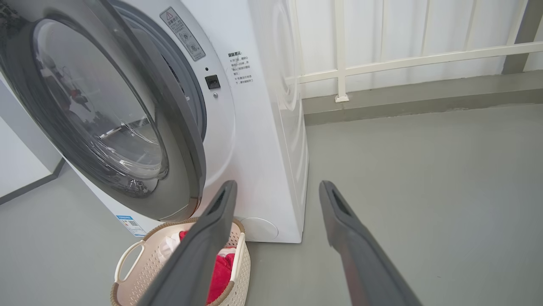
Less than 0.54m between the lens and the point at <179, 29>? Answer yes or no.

yes

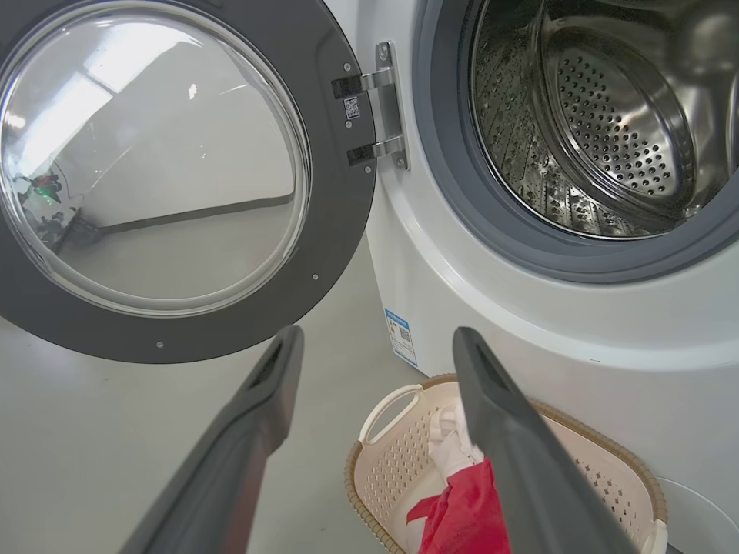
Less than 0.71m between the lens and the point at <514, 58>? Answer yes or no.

yes

